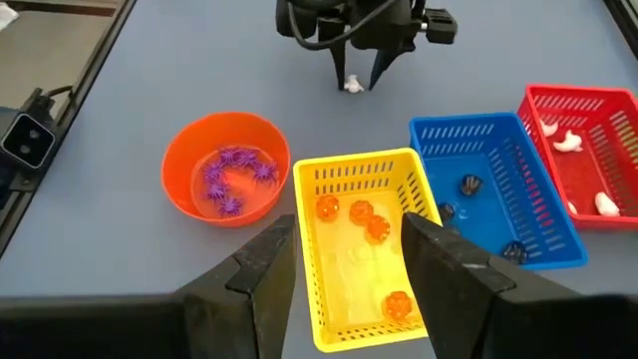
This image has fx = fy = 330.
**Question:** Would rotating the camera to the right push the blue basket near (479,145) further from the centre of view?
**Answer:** no

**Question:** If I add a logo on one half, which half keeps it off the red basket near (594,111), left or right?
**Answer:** left

